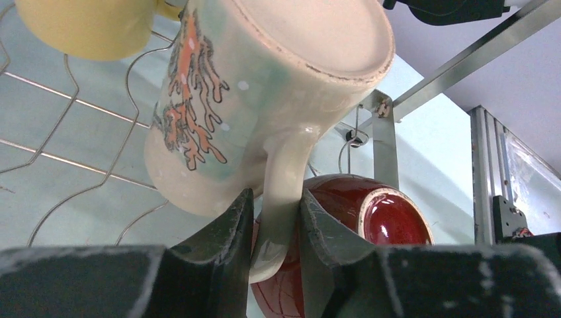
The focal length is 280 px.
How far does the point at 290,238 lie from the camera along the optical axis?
12.4cm

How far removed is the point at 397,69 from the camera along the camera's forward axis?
48.5 cm

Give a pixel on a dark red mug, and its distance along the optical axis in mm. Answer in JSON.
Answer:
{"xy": [389, 219], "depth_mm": 183}

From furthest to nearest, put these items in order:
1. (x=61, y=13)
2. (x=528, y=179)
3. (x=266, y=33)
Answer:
(x=528, y=179) > (x=61, y=13) > (x=266, y=33)

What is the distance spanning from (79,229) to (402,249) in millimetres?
223

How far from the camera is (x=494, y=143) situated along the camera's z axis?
0.547m

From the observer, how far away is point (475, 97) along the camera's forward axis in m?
0.575

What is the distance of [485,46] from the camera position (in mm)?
271

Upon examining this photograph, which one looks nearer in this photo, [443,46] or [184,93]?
[184,93]

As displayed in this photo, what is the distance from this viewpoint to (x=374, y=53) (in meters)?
0.103

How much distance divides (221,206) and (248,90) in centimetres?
7.7

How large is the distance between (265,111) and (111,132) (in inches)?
7.05

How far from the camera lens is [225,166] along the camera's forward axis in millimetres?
132

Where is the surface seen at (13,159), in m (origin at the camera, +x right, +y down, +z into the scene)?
(-0.181, -0.001, 0.190)

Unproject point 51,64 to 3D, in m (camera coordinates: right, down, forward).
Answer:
(-0.185, -0.077, 0.226)

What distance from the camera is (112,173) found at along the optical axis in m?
0.215

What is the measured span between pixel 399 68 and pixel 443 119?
0.384 ft

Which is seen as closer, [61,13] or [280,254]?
[280,254]

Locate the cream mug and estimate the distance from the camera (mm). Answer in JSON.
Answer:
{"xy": [264, 99], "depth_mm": 100}
